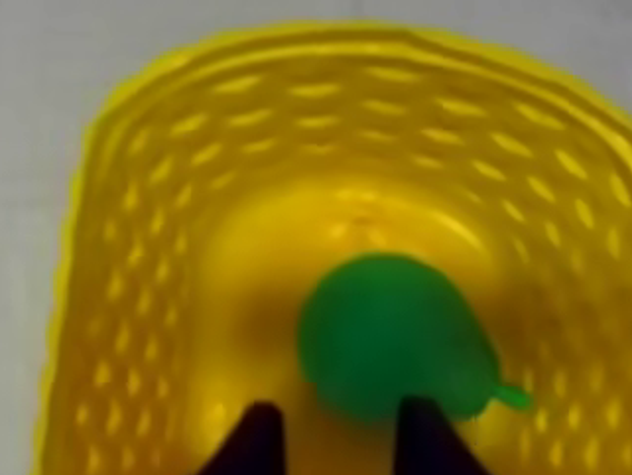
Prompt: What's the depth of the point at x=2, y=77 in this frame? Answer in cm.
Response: Maybe 33.0 centimeters.

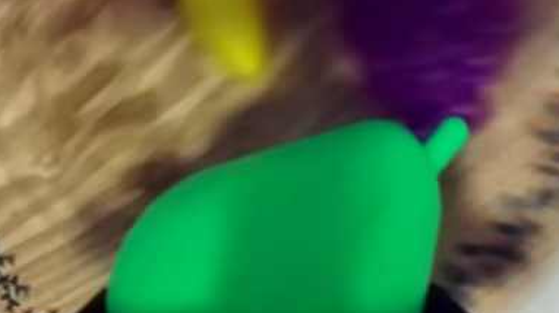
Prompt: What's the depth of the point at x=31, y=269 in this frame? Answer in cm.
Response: Maybe 20.7 centimeters.

